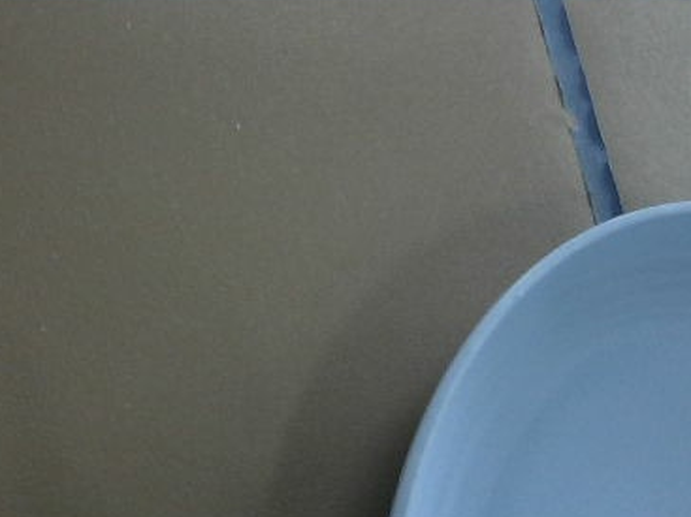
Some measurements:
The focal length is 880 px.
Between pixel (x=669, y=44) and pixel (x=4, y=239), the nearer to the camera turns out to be pixel (x=4, y=239).
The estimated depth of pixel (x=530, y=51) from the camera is 9.6 in.
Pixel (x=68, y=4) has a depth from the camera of 8.0 in.
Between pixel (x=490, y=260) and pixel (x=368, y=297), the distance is 1.4 in.
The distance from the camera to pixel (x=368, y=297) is 8.2 in.
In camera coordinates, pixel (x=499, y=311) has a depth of 7.6 in.
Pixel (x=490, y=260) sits 8.8 in from the camera.
